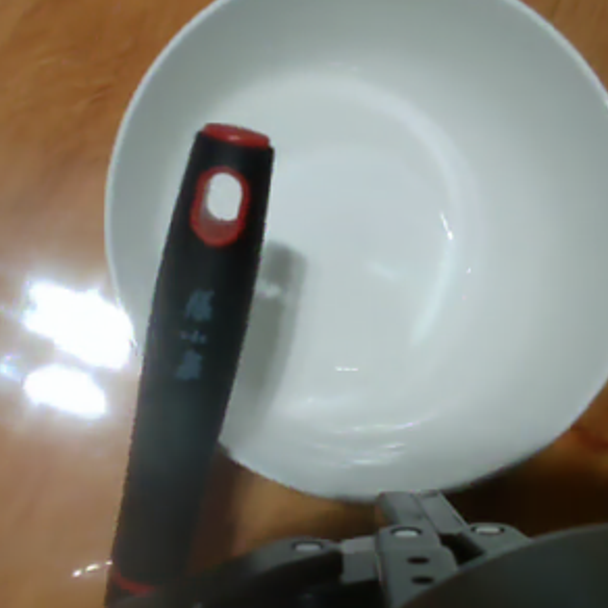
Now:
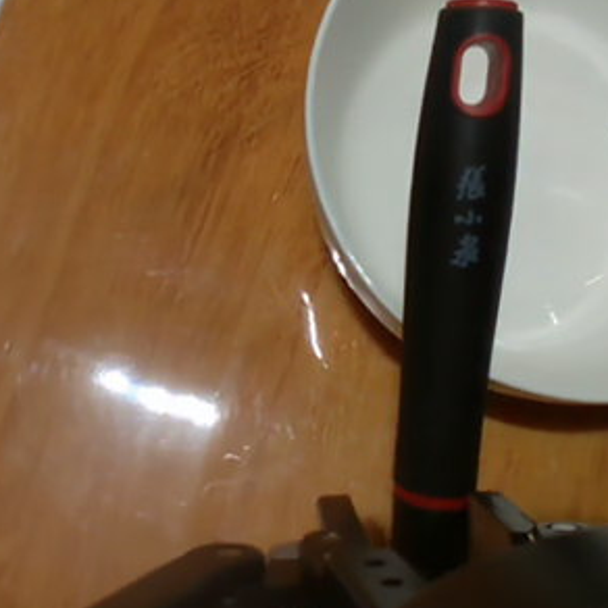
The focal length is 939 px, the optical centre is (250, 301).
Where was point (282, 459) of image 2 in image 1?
[68, 482]
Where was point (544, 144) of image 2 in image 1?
[371, 217]
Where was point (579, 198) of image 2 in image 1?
[394, 276]
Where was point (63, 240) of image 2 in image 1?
out of view
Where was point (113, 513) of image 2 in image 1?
out of view
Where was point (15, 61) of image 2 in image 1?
out of view
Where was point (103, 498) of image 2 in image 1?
out of view
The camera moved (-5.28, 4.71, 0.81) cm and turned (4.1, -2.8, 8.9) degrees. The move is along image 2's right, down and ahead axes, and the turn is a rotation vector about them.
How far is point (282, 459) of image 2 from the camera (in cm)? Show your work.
Match in image 1: (68, 482)
Lens distortion: small
With the camera's turn undone = (68, 482) rotated by (-4.1, 2.8, -8.9) degrees = (148, 574)
Parallax in x = 148 - 282 = -134 px
Pixels from centre = 148 - 250 = -102 px
Depth = (focal length × move right - pixels from centre × move ahead) / parallax = (939 × (-5.28) - (-102) × 0.81) / (-134) = (-4957.92 - (-82.62)) / (-134) = -4875.3 / (-134) = 36.4 cm
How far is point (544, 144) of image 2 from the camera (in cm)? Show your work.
Match in image 1: (371, 217)
Lens distortion: small
With the camera's turn undone = (371, 217) rotated by (-4.1, 2.8, -8.9) degrees = (408, 263)
Parallax in x = 408 - 544 = -136 px
Pixels from centre = 408 - 250 = 158 px
Depth = (focal length × move right - pixels from centre × move ahead) / parallax = (939 × (-5.28) - 158 × 0.81) / (-136) = (-4957.92 - 127.98) / (-136) = -5085.9 / (-136) = 37.4 cm
